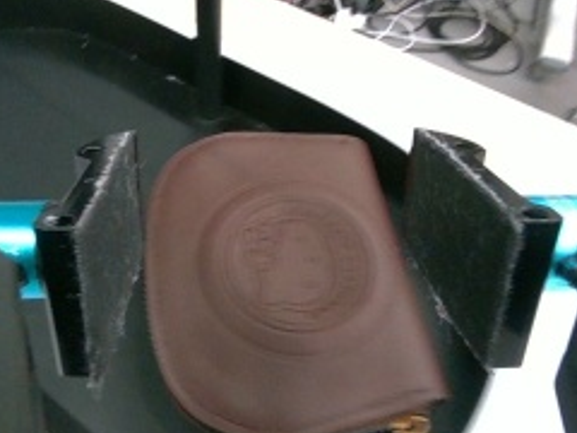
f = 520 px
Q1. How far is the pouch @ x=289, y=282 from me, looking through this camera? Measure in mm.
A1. Around 164 mm.

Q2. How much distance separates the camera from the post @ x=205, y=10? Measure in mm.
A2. Around 194 mm.

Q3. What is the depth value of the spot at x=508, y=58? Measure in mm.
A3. Around 1379 mm.

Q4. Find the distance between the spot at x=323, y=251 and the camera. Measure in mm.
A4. Around 172 mm.

